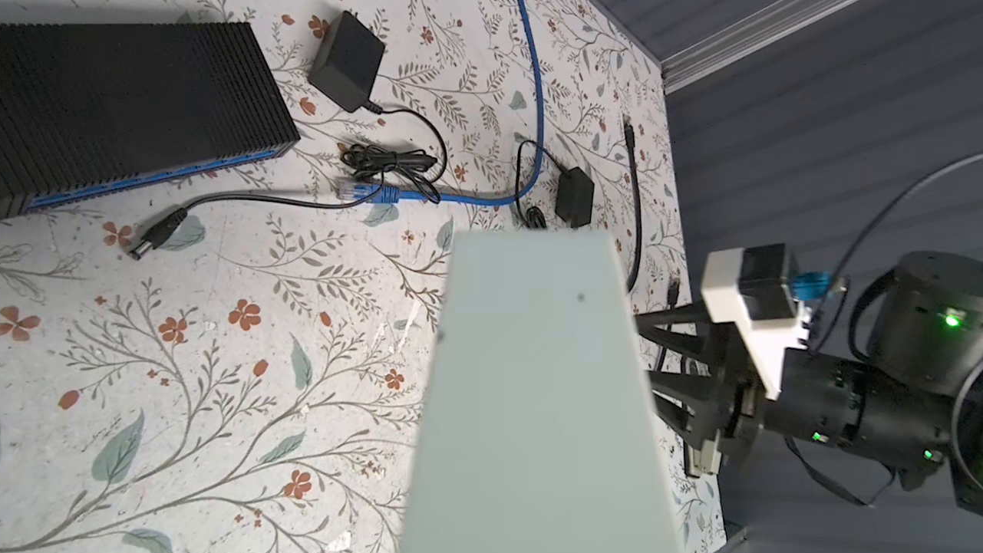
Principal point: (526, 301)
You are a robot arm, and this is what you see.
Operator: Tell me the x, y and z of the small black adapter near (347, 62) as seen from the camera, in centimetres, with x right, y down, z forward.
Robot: -12.1, -15.3, 34.5
